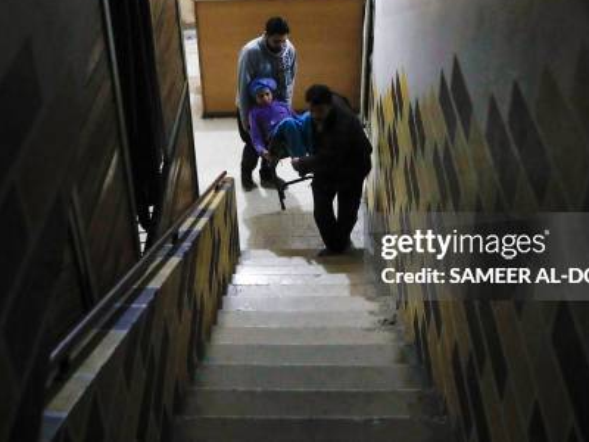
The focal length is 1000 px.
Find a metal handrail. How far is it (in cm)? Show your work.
Position in the image: (117, 295)
Opposite edges: (49, 383), (224, 171)
Span in pixels = sqrt((224 - 49)^2 + (383 - 171)^2) = 275 px
Real span ≈ 133.1 cm
Depth = focal length * real span / span in pixels = 1000 * 133.1 / 275 = 484.0 cm
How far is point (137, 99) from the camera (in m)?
6.818
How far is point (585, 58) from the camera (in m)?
4.166
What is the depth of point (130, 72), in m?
6.666
